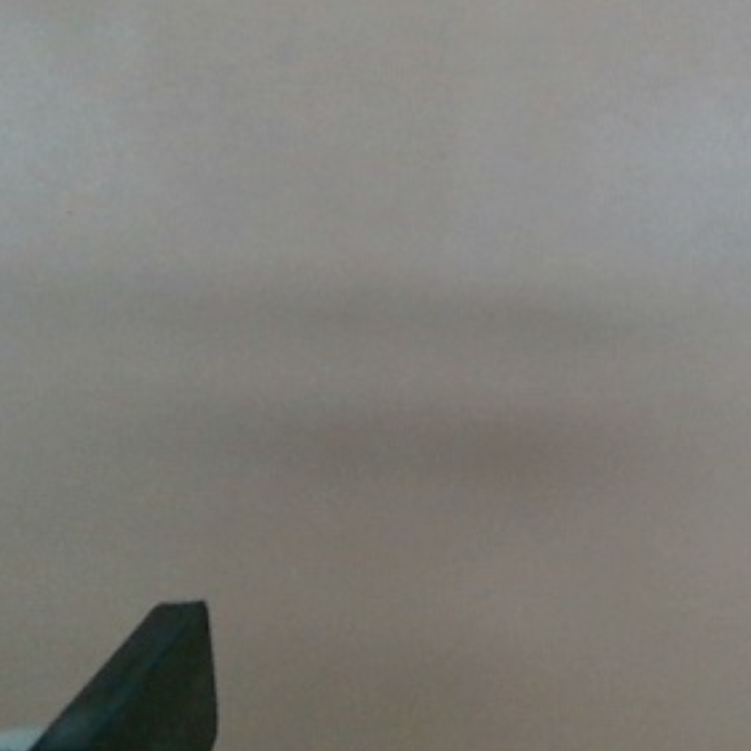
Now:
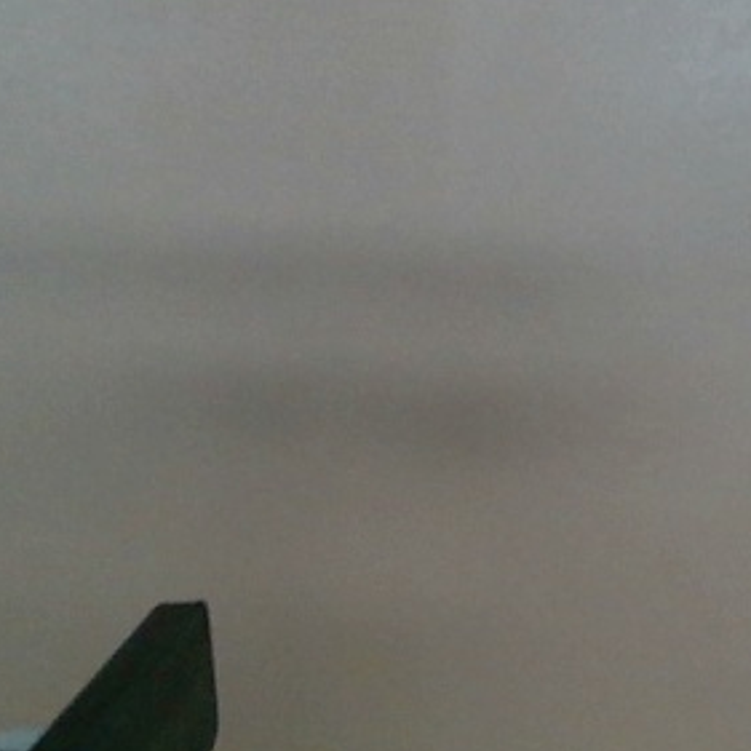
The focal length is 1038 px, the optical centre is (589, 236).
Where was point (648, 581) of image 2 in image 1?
out of view
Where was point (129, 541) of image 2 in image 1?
hidden
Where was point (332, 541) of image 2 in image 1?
out of view
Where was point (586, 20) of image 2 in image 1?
[571, 253]
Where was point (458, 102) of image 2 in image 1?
[450, 330]
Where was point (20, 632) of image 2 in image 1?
out of view
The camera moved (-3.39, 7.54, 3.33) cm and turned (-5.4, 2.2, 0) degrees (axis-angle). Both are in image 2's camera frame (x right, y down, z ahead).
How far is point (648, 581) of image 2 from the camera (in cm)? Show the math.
Same point in image 1: out of view, so can't triangulate
Estimated depth: about 62.6 cm
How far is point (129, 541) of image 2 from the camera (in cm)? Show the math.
Same point in image 1: hidden, so can't triangulate
Estimated depth: about 64.2 cm
